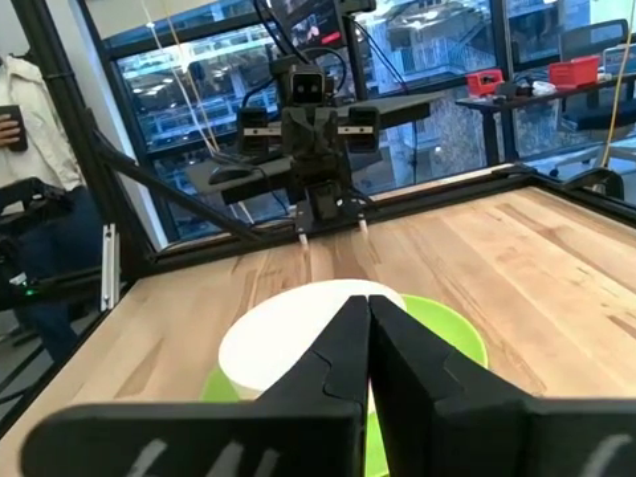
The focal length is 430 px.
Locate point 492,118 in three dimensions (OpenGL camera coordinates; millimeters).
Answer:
(1145, 787, -2770)

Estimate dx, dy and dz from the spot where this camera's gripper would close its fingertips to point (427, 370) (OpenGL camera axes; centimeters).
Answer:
(0.3, -0.2, 4.3)

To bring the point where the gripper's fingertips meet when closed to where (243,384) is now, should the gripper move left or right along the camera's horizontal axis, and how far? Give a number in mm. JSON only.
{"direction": "left", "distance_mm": 69}

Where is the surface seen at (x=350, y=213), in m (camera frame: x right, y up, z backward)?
(0.059, 0.044, -0.769)

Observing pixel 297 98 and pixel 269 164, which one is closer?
pixel 297 98

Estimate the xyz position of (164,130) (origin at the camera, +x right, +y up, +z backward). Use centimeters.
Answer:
(-140.2, 99.3, -397.2)

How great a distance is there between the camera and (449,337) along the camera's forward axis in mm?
398

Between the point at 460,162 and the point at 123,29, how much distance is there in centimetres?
316.3

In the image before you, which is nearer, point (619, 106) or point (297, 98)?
point (297, 98)

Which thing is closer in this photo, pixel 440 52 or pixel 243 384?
pixel 243 384

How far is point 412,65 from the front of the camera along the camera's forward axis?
3.808m

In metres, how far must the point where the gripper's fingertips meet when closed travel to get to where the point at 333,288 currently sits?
0.321

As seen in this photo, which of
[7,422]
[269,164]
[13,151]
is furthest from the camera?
[13,151]

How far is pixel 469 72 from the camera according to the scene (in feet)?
12.357

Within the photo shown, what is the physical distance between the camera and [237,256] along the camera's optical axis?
0.785 m

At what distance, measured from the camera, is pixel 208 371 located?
0.452m

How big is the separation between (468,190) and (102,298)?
66.0cm

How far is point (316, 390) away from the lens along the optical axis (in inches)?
2.38

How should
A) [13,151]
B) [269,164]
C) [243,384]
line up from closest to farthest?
[243,384] → [269,164] → [13,151]

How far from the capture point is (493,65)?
3729 mm

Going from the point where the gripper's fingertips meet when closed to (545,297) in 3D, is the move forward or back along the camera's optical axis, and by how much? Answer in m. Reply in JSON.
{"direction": "forward", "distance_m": 0.324}

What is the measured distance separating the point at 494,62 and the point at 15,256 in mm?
3919

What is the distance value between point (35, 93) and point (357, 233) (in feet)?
5.958

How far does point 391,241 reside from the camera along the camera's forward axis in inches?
26.51

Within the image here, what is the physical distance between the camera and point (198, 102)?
3.853 meters

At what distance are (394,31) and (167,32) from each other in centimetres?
196.6

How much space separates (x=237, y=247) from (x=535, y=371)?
1.842 ft
